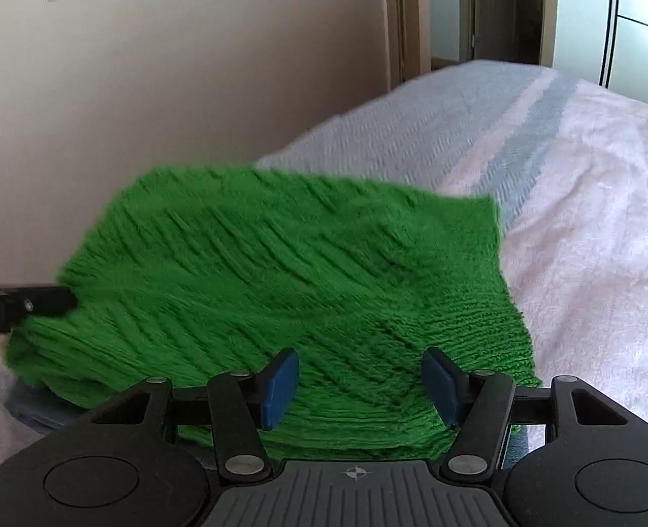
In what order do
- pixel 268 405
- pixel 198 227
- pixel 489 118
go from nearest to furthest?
1. pixel 268 405
2. pixel 198 227
3. pixel 489 118

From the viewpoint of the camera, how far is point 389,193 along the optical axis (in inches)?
9.48

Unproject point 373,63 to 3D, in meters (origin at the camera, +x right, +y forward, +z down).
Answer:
(0.252, 1.854, -1.097)

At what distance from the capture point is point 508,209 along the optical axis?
0.375m

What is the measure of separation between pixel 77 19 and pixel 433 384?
1.204 m

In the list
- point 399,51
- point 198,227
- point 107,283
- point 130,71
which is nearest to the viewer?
point 107,283

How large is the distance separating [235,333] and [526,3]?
3.918 m

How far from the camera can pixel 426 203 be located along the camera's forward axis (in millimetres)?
232

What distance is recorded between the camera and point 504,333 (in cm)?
16.2

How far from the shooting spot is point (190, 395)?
90 mm

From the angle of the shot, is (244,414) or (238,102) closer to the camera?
(244,414)

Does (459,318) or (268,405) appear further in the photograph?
(459,318)

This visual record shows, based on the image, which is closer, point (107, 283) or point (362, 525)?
point (362, 525)

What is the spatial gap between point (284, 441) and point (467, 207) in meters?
0.175

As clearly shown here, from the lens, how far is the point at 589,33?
3.750ft

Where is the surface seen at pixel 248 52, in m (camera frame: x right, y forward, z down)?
(-0.303, 1.256, -0.797)

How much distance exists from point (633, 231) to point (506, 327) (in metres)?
0.333

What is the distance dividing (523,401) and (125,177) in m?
1.262

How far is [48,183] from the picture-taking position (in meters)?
0.873

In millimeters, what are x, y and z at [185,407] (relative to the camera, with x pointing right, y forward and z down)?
(-36, 87, 36)

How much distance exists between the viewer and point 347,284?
19.1 centimetres

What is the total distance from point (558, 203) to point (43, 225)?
4.059ft

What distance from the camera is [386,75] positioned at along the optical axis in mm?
1994
